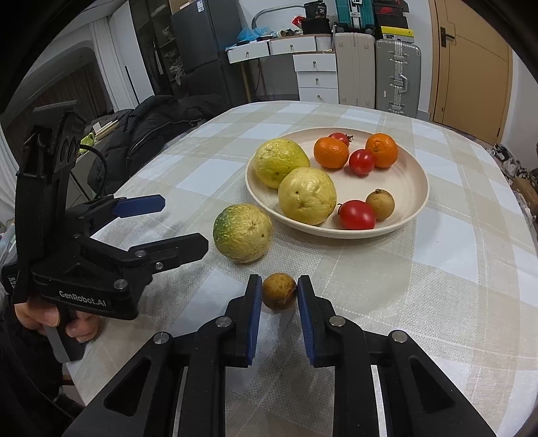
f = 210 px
Q1. Is the measured width of the green-and-yellow fruit at (243, 233) below 6 cm? Answer yes or no.
A1. yes

Q2. If the small brown fruit at (279, 295) stays put, does the cream bowl at (419, 188) need a nudge closer to the camera or farther from the camera to meet it?
A2. closer

Q3. in the image, relative to the cream bowl at (419, 188), is the small brown fruit at (279, 295) left or right?
A3. left

Q4. To get the small brown fruit at (279, 295) onto the cream bowl at (419, 188), is the required image direction down or up?
A4. up

Q5. Imagine someone sliding the green-and-yellow fruit at (243, 233) over to the cream bowl at (419, 188). Right or left, in the image?
A5. right

